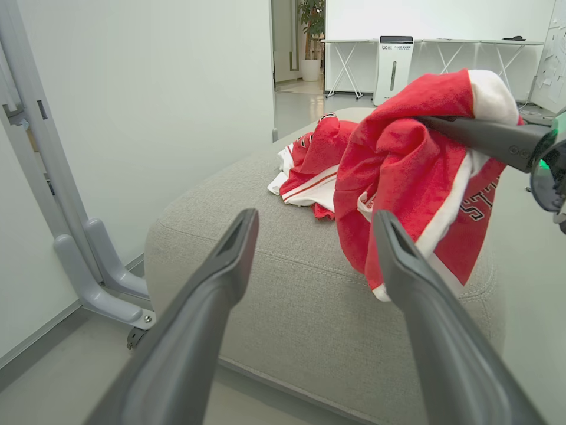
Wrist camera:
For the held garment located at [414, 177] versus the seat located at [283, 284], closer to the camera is the held garment.
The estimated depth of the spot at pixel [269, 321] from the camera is 37.5cm.
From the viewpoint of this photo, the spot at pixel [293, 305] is 35.3cm away.
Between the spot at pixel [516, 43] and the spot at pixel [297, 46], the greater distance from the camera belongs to the spot at pixel [297, 46].
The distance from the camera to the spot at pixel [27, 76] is 49.0cm.
